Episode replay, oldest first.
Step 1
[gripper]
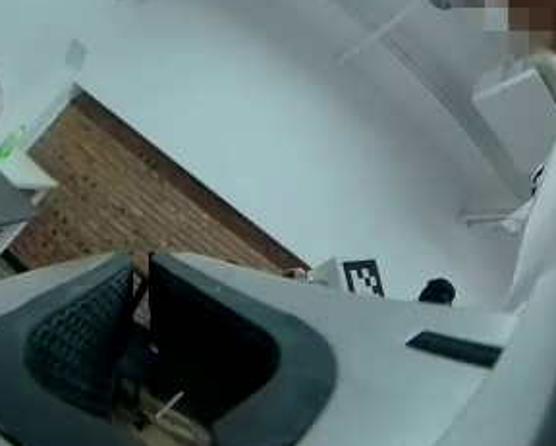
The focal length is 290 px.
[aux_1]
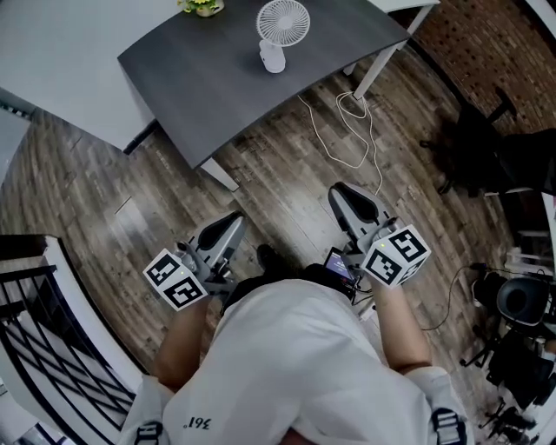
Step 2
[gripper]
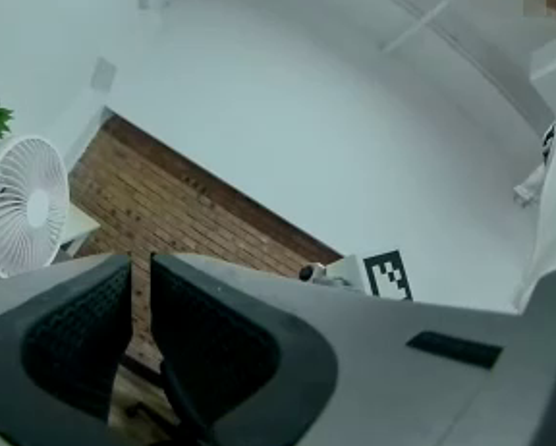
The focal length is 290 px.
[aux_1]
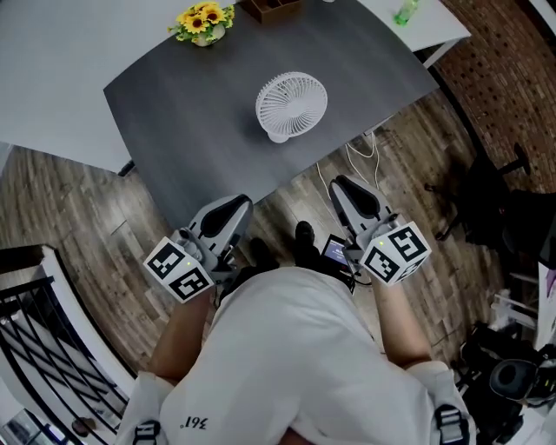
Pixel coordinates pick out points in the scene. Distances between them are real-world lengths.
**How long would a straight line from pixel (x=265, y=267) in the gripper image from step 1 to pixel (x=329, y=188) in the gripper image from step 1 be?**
0.77 m

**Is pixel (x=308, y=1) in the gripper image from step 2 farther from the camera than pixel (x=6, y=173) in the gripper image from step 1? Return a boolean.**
true

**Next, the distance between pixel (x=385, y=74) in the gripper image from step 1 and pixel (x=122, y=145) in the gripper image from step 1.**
2.30 m

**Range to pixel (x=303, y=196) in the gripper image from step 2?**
2.02 m

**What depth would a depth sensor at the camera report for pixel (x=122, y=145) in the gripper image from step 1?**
1.85 m

